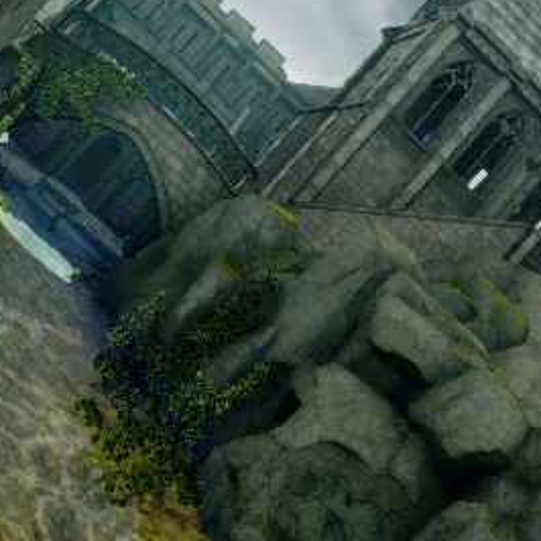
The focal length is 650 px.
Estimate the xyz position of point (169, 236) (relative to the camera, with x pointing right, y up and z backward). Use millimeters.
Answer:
(-3612, 1353, -23198)

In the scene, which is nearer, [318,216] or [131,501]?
[131,501]

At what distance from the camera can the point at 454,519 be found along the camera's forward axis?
14.8 meters

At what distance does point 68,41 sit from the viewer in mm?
21671

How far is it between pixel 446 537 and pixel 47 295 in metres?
12.5

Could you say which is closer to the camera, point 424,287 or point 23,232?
point 424,287

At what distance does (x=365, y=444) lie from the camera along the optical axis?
1569 cm

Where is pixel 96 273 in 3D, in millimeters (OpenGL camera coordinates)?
(-6983, 73, -26212)

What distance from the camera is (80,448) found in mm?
14011

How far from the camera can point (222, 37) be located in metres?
43.0

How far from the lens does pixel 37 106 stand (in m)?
22.0

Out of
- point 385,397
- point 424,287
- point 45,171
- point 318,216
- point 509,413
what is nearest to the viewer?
point 509,413

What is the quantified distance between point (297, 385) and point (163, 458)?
3553mm

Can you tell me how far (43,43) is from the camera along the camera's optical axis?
21138 mm

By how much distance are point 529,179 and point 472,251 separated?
5.54 metres

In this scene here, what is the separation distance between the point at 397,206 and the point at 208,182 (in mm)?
8830

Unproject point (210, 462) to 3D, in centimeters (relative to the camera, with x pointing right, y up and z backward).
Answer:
(-141, -419, -1591)

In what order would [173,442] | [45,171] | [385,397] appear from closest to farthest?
[385,397]
[173,442]
[45,171]

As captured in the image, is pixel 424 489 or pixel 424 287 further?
pixel 424 287

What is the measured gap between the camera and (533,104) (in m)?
28.5

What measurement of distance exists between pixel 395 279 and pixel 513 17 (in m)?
17.3

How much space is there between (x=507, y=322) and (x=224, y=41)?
2879 cm

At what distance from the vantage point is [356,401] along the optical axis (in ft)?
52.2
